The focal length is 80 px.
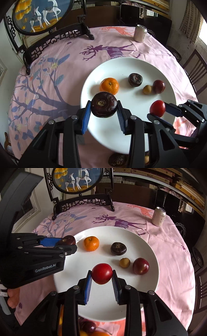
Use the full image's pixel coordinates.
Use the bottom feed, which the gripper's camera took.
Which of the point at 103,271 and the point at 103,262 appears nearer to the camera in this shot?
the point at 103,271

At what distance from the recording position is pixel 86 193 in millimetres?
954

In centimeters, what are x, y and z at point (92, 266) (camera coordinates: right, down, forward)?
(-2.4, 3.5, 19.6)

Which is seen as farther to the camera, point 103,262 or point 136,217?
point 136,217

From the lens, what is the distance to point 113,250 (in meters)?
0.199

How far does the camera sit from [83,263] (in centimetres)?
20.2

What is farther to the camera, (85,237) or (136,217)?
(136,217)

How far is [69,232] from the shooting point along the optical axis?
0.969ft

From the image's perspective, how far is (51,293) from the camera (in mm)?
62

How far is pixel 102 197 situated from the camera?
1.307 ft

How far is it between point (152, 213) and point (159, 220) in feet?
0.574

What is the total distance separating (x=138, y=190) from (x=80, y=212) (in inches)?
33.54

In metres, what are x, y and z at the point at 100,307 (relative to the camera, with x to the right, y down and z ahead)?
(-0.004, 0.111, 0.134)

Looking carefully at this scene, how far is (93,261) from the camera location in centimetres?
20.5

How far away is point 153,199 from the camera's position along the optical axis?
680 millimetres

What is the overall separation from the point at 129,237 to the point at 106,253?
0.086 metres

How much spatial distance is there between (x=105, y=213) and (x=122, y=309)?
403mm
